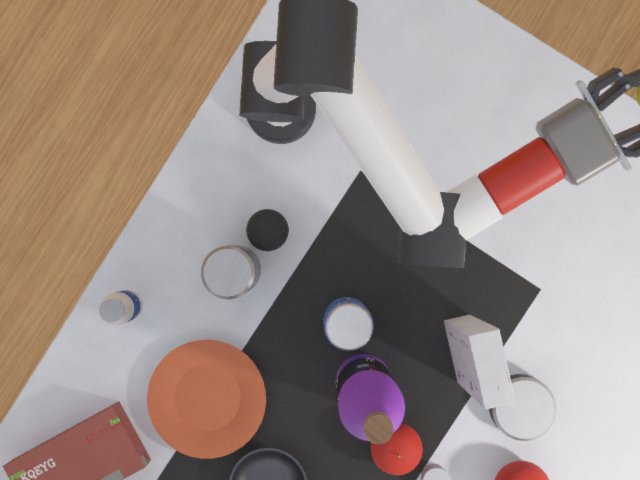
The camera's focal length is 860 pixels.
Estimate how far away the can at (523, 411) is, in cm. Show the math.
Physical size ≈ 8.3 cm
Edge pixels: (508, 436), (541, 383)
Apparent size = √((541 - 508)² + (436 - 383)²) = 62 px
Distance from the camera = focal length × physical size / apparent size = 860 × 8.3 / 62 = 115.1 cm
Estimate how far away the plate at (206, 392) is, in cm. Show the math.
Physical size ≈ 15.9 cm
Edge pixels: (206, 340), (206, 458)
Apparent size = 458 - 340 = 118 px
Distance from the camera = focal length × physical size / apparent size = 860 × 15.9 / 118 = 115.9 cm
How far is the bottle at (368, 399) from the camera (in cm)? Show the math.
Physical size ≈ 7.3 cm
Edge pixels: (339, 414), (396, 385)
Apparent size = √((396 - 339)² + (414 - 385)²) = 64 px
Distance from the camera = focal length × physical size / apparent size = 860 × 7.3 / 64 = 98.1 cm
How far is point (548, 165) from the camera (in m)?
0.898
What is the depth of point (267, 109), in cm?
94.7
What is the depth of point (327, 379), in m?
1.176
